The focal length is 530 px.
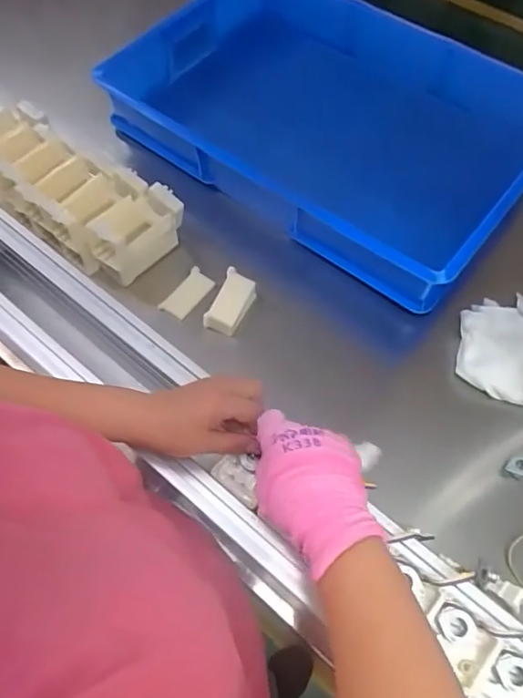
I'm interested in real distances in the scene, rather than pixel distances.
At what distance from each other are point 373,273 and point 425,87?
0.449 metres

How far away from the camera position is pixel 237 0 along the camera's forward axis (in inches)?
39.58

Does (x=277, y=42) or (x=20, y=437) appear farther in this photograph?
(x=277, y=42)

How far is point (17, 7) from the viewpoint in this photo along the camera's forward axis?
112.2 cm

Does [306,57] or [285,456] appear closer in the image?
[285,456]

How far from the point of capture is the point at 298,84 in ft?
3.517

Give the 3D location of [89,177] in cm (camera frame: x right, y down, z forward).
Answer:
(-23.9, -23.9, 73.9)

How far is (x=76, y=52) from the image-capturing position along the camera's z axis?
1135 millimetres

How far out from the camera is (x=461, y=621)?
41.6cm

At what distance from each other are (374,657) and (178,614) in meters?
0.121

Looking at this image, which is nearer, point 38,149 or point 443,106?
point 38,149

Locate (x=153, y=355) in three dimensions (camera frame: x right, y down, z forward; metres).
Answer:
(-0.110, 0.007, 0.541)

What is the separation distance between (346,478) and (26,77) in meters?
1.190

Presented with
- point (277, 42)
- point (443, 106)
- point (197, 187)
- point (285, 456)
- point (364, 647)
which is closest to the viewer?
point (364, 647)

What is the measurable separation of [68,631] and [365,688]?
0.175 m

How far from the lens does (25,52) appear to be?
3.764ft

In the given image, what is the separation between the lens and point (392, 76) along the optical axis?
0.973 metres

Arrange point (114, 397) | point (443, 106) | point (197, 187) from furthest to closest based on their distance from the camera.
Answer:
point (443, 106)
point (197, 187)
point (114, 397)

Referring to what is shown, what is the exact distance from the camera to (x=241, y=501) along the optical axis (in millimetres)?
466

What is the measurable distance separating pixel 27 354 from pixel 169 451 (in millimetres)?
202

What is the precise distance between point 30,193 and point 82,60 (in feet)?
2.135

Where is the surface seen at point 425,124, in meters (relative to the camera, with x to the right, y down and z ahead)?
(0.305, -0.416, 0.982)

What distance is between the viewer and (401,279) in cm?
69.5
